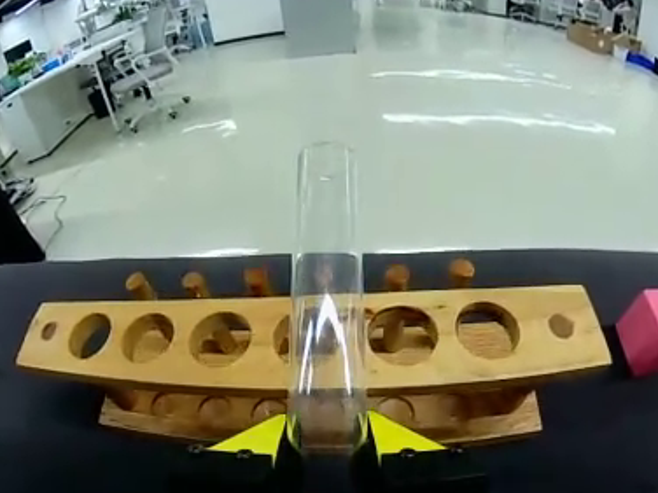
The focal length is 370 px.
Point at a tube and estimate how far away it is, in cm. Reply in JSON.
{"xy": [328, 408], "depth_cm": 10.1}
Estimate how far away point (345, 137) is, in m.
1.97
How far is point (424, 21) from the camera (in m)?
3.89
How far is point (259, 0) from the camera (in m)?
3.50
